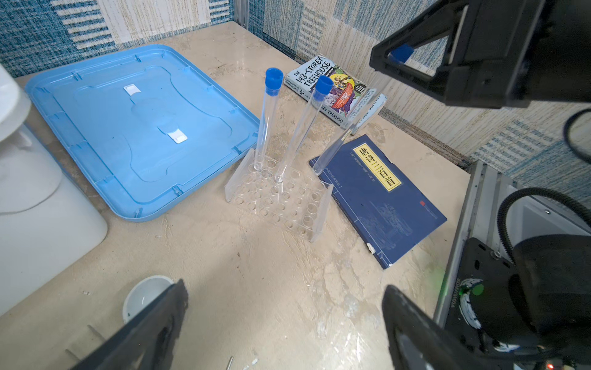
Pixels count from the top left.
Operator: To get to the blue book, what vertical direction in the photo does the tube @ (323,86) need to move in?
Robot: down
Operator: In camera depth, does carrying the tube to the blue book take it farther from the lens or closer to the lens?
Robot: farther
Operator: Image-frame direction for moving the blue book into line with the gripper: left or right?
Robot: left
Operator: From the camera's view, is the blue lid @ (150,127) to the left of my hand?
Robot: yes
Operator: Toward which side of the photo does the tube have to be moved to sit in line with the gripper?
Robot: left
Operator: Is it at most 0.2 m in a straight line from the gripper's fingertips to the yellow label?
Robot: no
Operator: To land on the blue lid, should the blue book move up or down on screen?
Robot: up
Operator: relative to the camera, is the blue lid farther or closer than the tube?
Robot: farther
